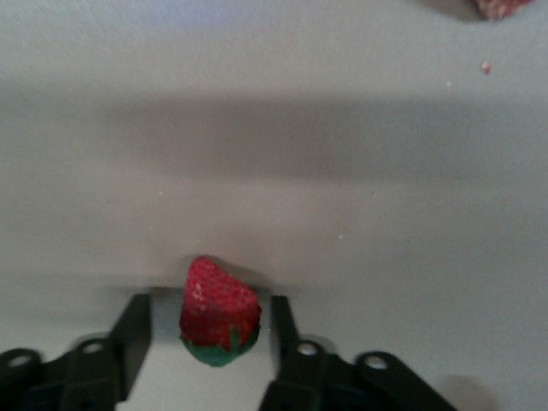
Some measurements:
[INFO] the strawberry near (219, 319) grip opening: 0.029 metres
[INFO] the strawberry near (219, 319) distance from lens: 0.137 metres
